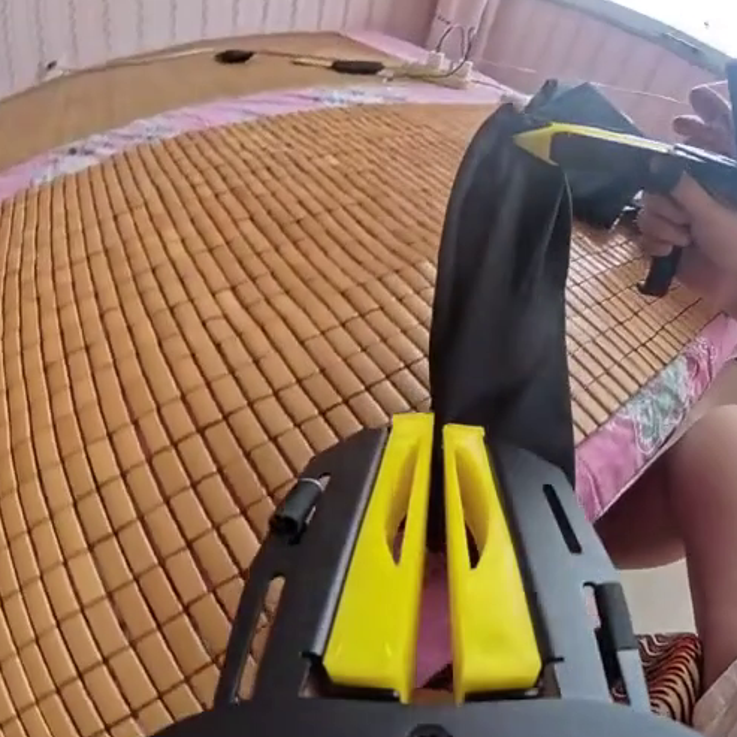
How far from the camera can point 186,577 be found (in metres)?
0.300

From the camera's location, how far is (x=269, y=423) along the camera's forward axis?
395 millimetres

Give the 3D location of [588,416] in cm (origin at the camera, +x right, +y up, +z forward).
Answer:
(24.7, -5.2, 42.9)

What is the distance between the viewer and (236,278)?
52.2 cm

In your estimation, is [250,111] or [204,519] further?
[250,111]

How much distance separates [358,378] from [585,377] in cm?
27.4

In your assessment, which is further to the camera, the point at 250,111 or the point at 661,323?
the point at 250,111

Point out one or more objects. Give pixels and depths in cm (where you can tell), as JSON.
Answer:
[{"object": "bamboo mat", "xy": [112, 328], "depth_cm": 45.4}, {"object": "black t-shirt", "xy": [504, 283]}]

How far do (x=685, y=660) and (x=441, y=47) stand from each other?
2504 millimetres

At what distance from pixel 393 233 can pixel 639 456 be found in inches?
17.93

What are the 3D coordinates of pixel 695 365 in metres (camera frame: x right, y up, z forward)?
(0.500, 0.016, 0.520)

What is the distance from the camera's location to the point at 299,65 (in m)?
1.201

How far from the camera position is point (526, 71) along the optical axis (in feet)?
5.663

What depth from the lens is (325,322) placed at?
48.2 cm

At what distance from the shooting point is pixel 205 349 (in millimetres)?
445

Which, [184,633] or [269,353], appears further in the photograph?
[269,353]

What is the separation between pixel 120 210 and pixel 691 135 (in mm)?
1031

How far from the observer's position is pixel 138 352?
1.434 feet
